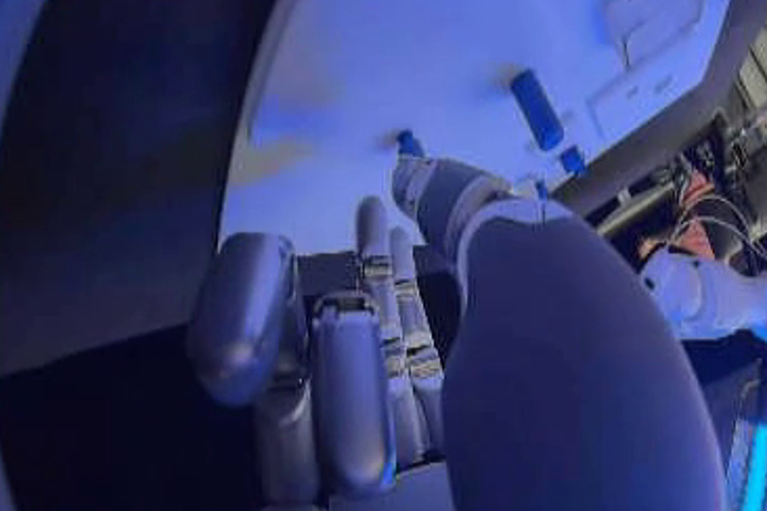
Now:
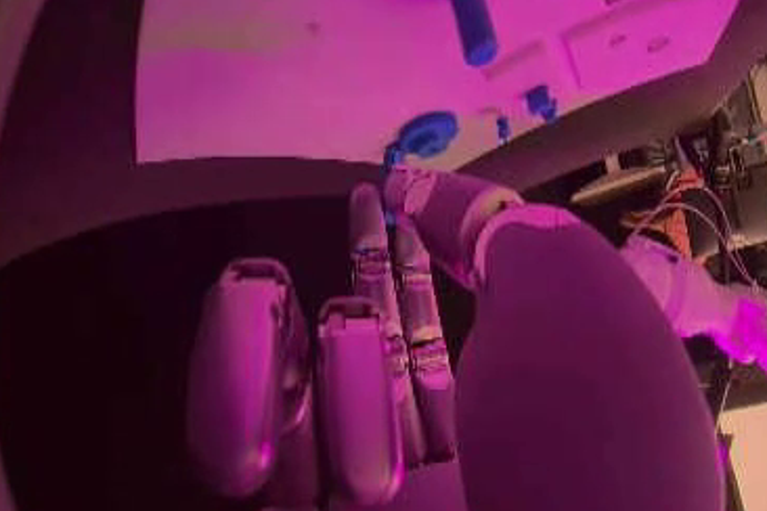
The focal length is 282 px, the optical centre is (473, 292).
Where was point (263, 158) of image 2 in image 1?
[333, 252]
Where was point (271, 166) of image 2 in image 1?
[339, 259]
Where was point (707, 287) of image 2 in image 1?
[736, 284]
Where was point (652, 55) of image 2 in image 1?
[658, 93]
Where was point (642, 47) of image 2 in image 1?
[650, 90]
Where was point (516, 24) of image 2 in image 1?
[555, 102]
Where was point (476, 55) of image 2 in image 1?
[547, 144]
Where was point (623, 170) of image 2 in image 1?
[635, 197]
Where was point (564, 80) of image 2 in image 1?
[590, 136]
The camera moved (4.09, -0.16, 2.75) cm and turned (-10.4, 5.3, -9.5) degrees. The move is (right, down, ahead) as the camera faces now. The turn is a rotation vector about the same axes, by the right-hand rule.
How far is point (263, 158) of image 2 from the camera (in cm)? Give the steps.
In image 1: (333, 252)
Lens distortion: too large to triangulate
Depth by eye ≈ 19.7 cm
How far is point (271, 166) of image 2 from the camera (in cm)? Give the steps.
In image 1: (339, 259)
Lens distortion: too large to triangulate
Depth by eye ≈ 21.6 cm
